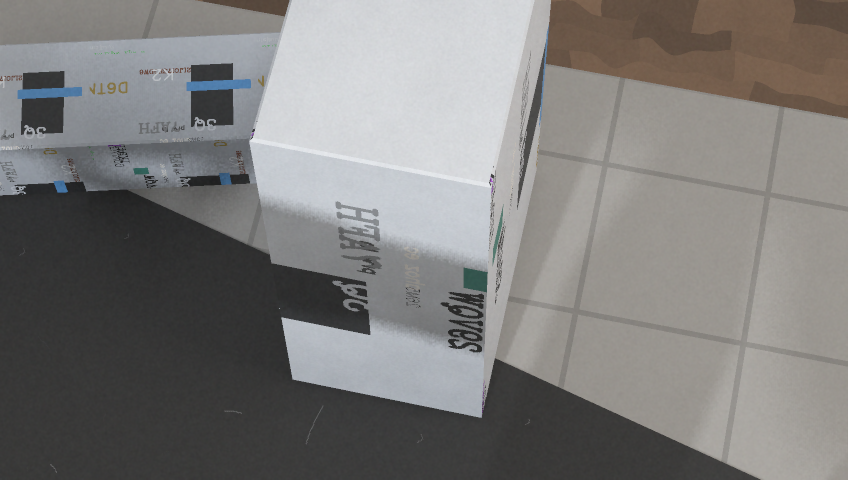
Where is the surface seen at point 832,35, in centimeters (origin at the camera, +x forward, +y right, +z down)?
(179.5, 34.6, -17.3)

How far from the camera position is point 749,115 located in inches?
29.28

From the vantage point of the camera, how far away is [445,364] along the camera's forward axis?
0.660 metres

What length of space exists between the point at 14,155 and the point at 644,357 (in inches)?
8.66

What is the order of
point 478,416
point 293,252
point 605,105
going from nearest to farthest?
point 293,252 → point 478,416 → point 605,105

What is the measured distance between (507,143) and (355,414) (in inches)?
6.31

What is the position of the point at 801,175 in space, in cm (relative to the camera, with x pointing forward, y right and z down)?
(73.4, 13.1, -2.2)

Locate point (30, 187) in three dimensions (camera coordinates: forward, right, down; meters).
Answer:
(0.728, -0.135, -0.018)

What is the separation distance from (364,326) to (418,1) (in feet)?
0.402

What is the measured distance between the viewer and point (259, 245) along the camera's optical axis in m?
0.724

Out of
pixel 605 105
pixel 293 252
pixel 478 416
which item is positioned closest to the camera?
pixel 293 252

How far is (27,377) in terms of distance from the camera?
2.311ft

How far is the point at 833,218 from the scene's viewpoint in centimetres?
72.6

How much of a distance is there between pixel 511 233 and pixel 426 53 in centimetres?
11.8

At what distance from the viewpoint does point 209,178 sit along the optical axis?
728 millimetres

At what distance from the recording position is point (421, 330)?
63.9 centimetres

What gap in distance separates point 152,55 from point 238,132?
42 mm

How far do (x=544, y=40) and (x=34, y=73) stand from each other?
0.183 m

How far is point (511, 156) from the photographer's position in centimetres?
59.4

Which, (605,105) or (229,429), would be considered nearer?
(229,429)

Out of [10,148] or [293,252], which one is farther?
[10,148]

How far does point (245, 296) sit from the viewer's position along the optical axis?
2.349 feet
